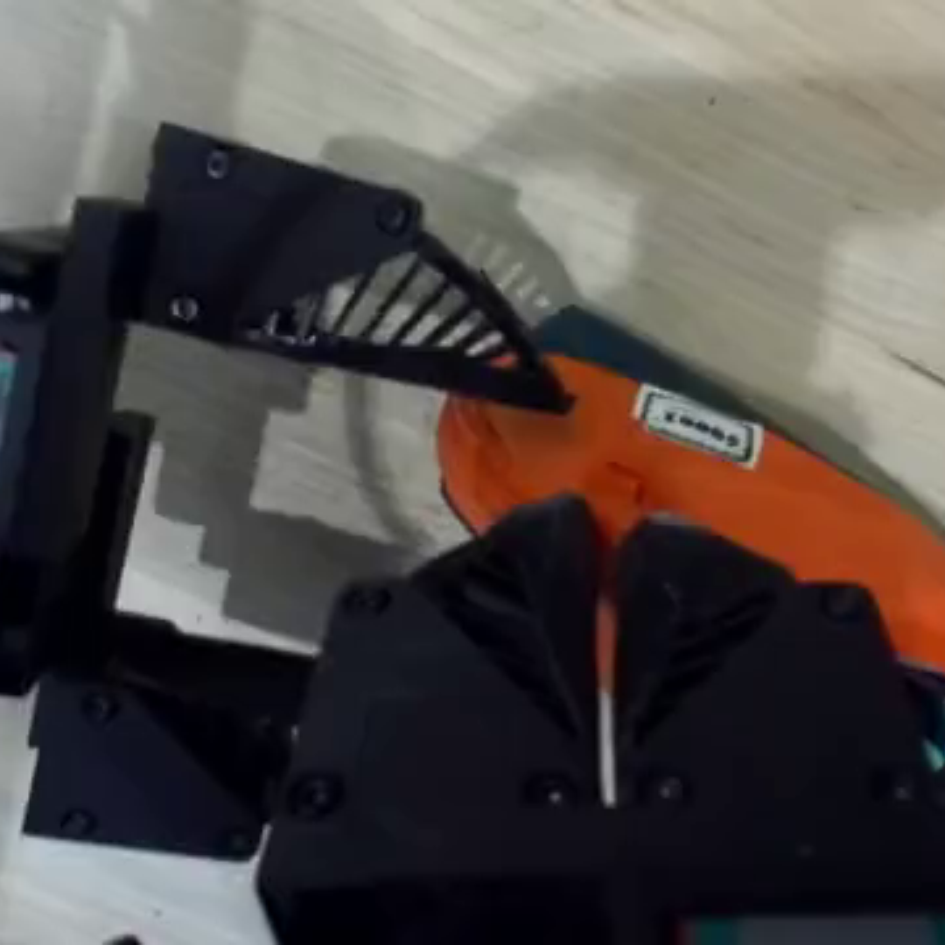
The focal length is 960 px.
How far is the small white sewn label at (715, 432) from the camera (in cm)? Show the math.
Actual size ≈ 3.3 cm
Endpoints: (635, 402), (760, 449)
Apparent size = √((760 − 635)² + (449 − 402)²) = 134 px
Distance from the camera = focal length × actual size ÷ apparent size = 960 × 3.3 ÷ 134 = 23.6 cm
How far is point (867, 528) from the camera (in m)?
0.233
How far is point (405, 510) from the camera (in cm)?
32.1
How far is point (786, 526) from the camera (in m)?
0.231
